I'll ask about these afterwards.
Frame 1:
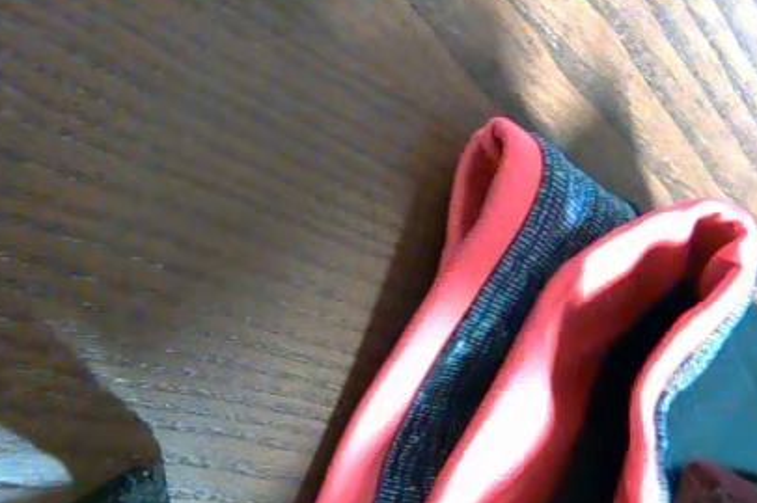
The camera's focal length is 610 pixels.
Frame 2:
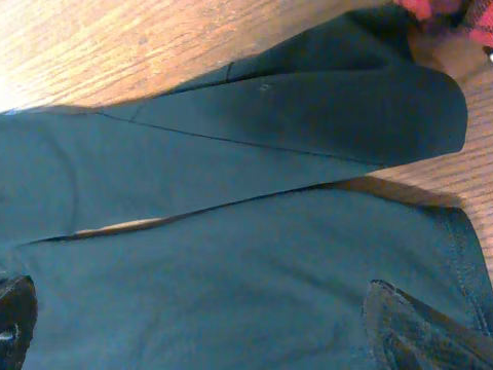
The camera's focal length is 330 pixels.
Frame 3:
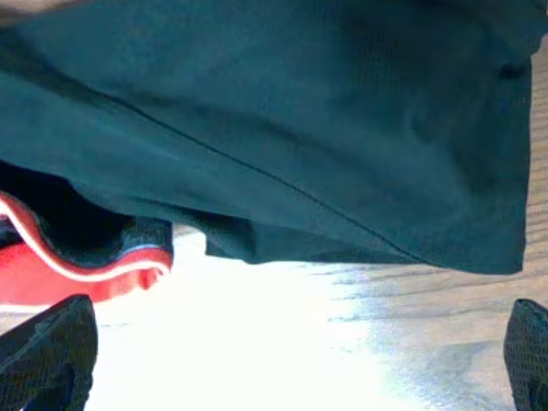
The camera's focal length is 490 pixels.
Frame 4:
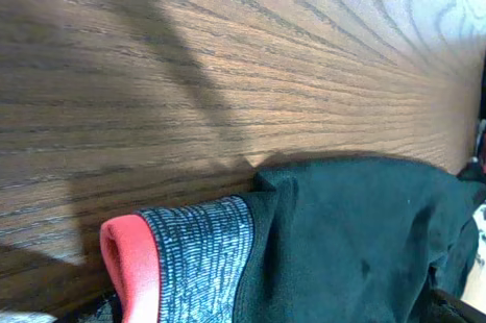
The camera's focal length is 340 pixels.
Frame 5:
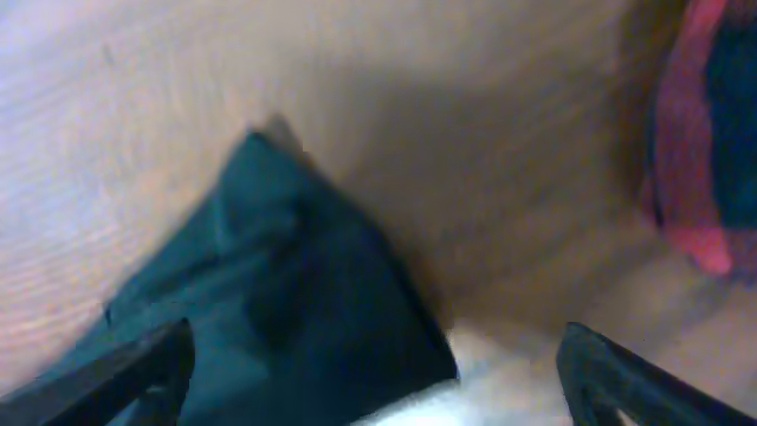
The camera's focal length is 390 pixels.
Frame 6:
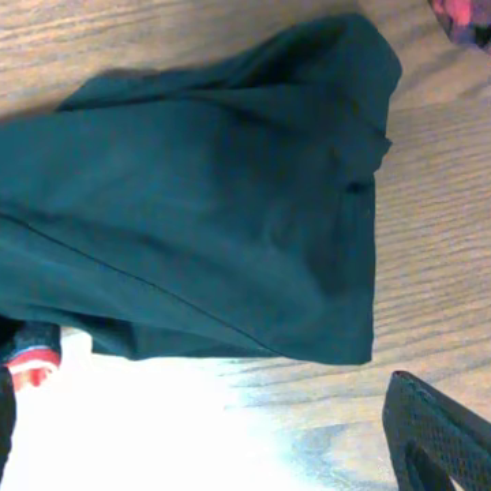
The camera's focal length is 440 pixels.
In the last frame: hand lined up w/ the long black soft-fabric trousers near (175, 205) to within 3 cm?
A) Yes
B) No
A
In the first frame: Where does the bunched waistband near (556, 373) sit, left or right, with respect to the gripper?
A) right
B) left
A
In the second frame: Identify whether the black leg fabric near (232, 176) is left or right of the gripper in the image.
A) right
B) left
A
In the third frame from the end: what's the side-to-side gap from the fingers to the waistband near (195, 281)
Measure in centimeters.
Left: 1.9 cm
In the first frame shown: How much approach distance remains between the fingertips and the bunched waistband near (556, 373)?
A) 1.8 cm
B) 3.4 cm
A
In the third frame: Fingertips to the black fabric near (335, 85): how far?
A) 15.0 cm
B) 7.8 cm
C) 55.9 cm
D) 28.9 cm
A
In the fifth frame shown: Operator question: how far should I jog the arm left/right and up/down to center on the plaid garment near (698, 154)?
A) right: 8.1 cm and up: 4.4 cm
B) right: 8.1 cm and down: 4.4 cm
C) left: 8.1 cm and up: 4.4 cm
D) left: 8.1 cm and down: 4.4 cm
A
